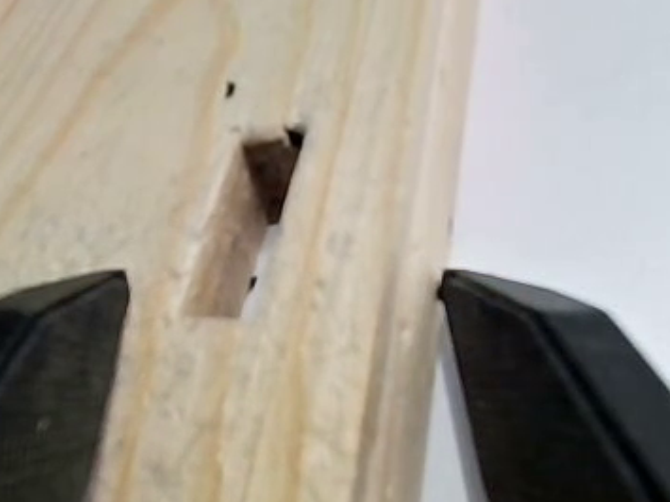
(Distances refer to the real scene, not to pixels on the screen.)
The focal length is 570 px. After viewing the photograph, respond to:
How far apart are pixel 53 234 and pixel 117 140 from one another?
1.03 inches

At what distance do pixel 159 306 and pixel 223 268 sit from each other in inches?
0.58

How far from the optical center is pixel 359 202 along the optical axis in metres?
0.097

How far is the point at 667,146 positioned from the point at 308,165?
6.5 cm

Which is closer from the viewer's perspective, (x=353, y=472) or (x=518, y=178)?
(x=353, y=472)

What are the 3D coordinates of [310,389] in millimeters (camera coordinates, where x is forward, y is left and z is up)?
(82, 4, -20)

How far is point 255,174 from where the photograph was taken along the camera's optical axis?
11.6 cm

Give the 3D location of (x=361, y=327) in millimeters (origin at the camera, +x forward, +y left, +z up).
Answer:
(85, -4, -11)

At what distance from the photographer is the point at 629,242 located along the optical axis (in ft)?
0.340

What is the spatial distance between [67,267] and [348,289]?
0.193ft

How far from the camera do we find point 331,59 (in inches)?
4.60

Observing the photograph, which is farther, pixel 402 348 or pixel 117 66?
pixel 117 66

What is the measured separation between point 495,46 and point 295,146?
0.176 ft

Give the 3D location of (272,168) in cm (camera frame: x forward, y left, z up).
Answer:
(11.5, 1.3, 1.7)

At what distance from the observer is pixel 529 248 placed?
0.106 meters

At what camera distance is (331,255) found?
0.093m

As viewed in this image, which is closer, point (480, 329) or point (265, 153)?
point (480, 329)

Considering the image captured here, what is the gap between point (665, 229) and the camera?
0.104m

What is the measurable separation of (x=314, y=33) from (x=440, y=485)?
0.297 ft

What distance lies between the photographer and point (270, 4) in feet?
0.434

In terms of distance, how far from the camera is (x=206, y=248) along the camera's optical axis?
103 millimetres
